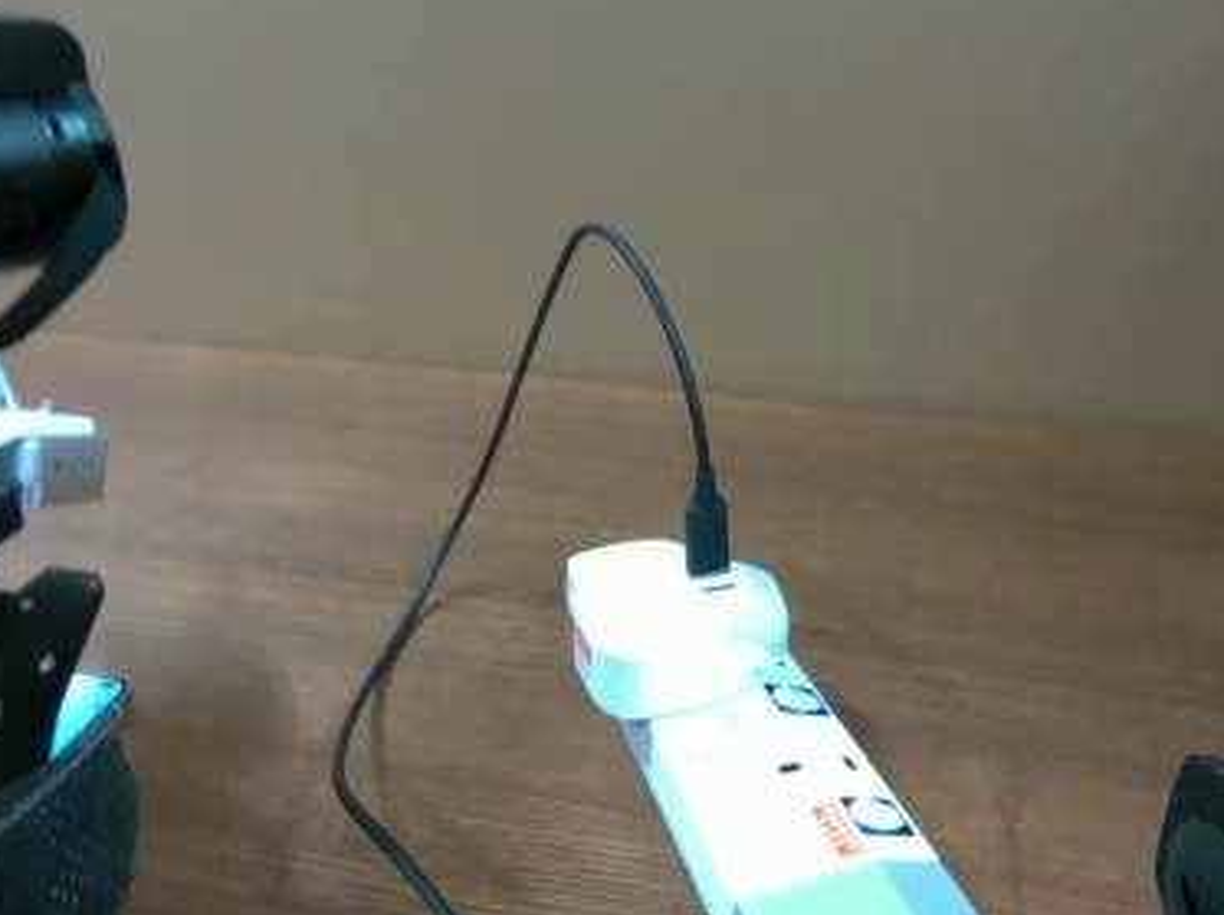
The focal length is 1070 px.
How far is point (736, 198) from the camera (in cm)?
60.6
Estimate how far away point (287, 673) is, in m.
0.399
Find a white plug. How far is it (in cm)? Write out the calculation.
Pixel: (677, 634)
Endpoints: (576, 638), (784, 613)
Size in the image = sqrt((784 - 576)^2 + (638 - 613)^2) = 209 px
Real size ≈ 6.9 cm
Distance = focal length * real size / size in the image = 1070 * 6.9 / 209 = 35.3 cm
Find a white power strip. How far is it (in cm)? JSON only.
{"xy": [838, 910], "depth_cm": 28.0}
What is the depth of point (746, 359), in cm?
64.7
